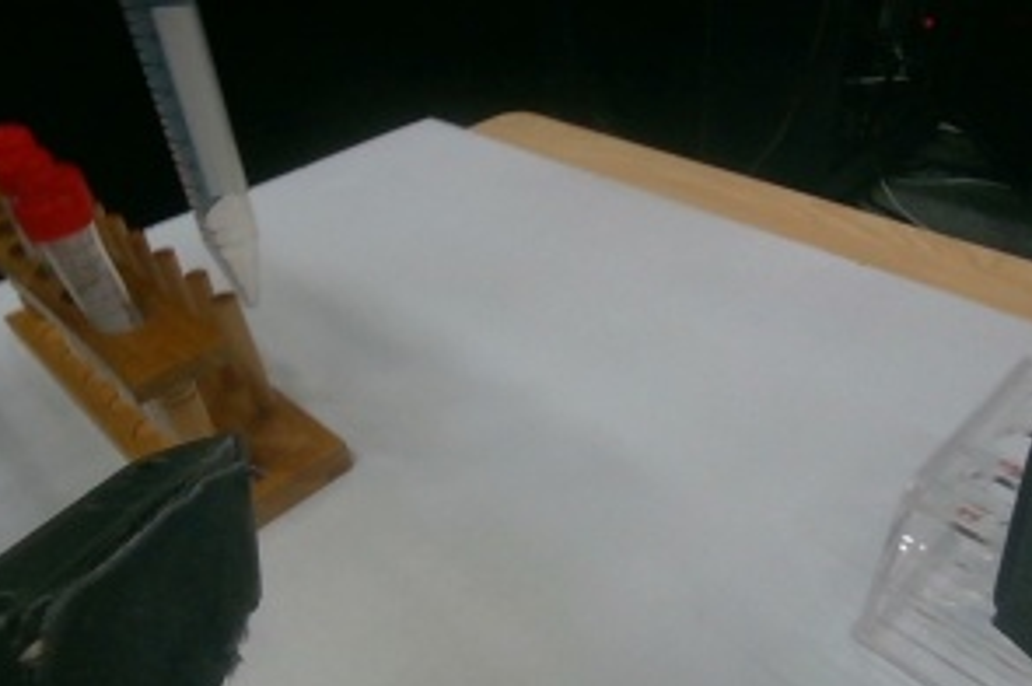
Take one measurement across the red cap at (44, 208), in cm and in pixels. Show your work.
Actual span ≈ 2.2 cm
Endpoints: (19, 222), (84, 189)
Apparent span = √((84 − 19)² + (222 − 189)²) = 73 px
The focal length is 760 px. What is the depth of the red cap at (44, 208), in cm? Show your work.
Distance = focal length × actual span / apparent span = 760 × 2.2 / 73 = 22.9 cm
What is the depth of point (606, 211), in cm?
49.5
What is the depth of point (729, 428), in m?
0.330
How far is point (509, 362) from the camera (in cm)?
38.0
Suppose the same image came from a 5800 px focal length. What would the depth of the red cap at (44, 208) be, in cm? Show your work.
Distance = focal length × actual span / apparent span = 5800 × 2.2 / 73 = 174.8 cm
